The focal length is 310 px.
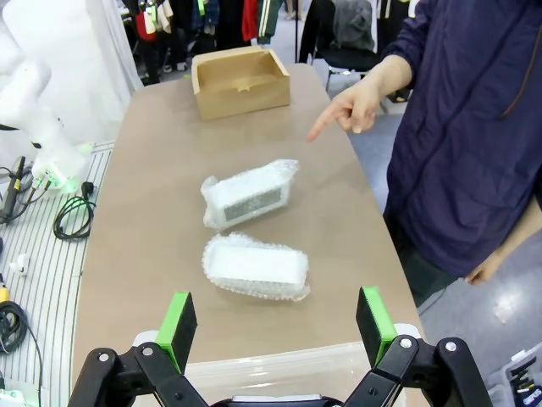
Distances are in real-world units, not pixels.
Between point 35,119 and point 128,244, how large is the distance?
1.681 ft

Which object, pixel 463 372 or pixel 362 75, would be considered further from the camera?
pixel 362 75

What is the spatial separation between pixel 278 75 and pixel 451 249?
62.6 centimetres

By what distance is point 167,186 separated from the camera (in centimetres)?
64.3

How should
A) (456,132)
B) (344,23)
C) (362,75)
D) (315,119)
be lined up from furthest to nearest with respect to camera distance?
(362,75) > (344,23) > (315,119) > (456,132)

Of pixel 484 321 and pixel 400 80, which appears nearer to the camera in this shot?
pixel 400 80

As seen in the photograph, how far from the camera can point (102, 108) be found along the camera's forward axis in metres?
1.797

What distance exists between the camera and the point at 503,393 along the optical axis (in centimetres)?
86.0

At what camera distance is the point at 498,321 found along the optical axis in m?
1.197

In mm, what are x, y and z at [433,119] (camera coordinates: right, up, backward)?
(285, 157, -478)

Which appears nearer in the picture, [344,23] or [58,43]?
[58,43]

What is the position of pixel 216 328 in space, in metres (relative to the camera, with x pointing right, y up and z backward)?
(-0.087, -0.187, -0.456)

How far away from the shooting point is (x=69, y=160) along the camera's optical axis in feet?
2.714

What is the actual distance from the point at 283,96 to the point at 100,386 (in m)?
0.780

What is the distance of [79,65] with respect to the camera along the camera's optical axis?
1479mm

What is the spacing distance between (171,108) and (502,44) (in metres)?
0.809

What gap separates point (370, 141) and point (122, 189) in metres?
1.787

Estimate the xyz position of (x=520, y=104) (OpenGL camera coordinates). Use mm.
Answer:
(354, 149, -317)

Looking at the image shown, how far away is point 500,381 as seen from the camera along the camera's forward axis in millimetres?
921

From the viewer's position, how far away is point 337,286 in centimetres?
49.0

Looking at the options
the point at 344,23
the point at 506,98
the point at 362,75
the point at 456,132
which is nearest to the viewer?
the point at 506,98

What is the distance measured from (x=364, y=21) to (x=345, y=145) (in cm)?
181.4

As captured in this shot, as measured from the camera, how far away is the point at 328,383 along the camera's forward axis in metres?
0.396
